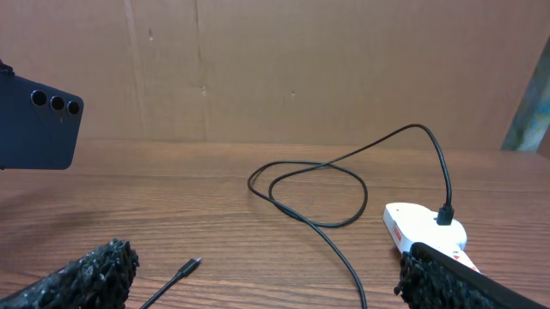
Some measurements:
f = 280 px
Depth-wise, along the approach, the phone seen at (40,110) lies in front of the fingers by 16.3 cm.
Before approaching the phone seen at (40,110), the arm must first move 20.5 cm left and 0.5 cm up.
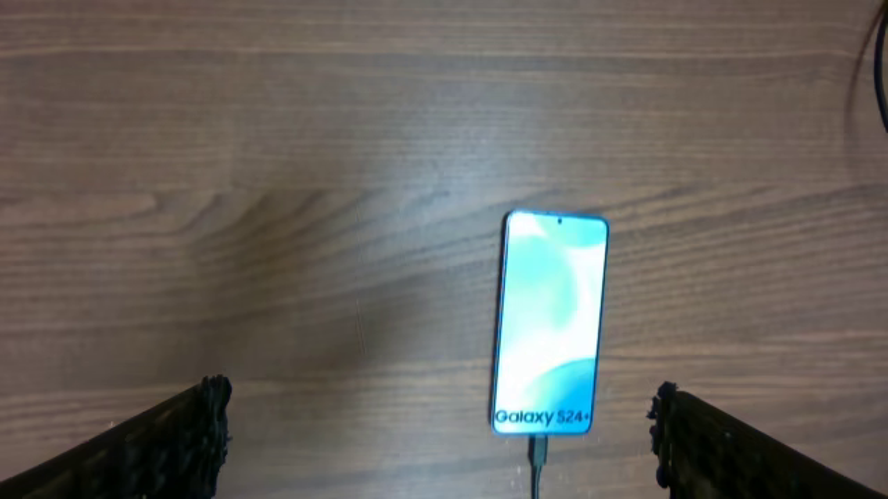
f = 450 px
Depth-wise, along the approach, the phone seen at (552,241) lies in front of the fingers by 21.3 cm.
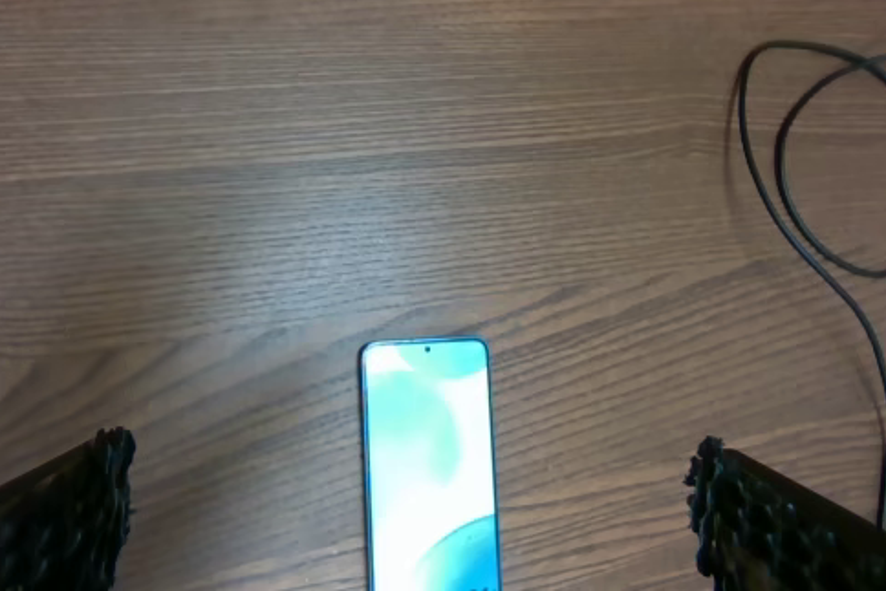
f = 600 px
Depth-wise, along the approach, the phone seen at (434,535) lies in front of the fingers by 15.8 cm.
